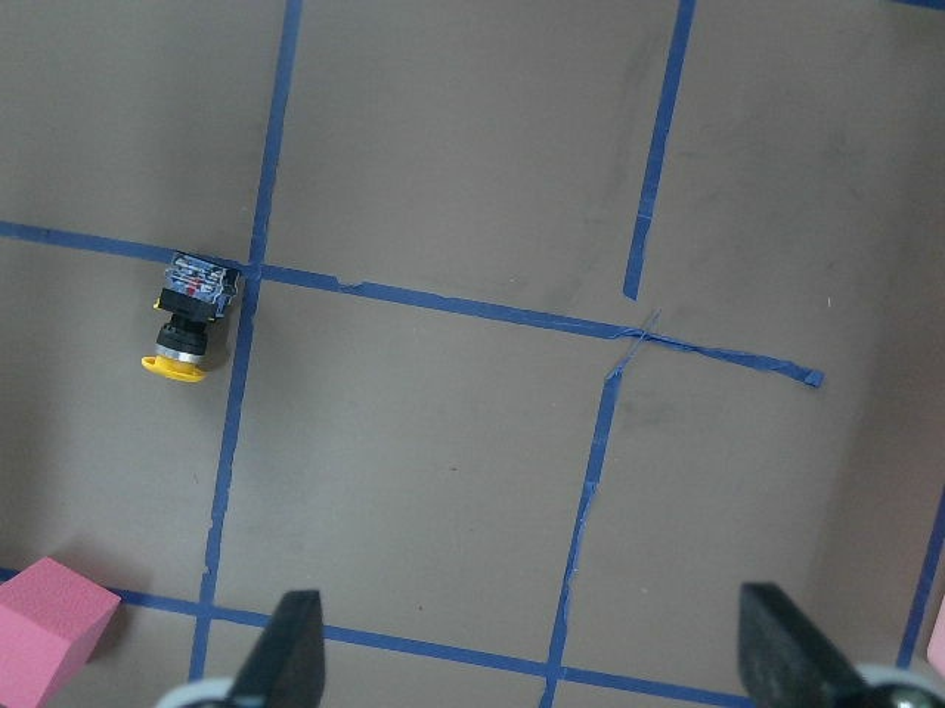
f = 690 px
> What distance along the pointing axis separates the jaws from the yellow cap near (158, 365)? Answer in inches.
Roughly 10.3 inches.
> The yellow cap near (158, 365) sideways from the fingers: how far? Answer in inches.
Left: 8.2 inches.
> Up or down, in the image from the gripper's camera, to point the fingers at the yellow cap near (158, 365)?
Up.
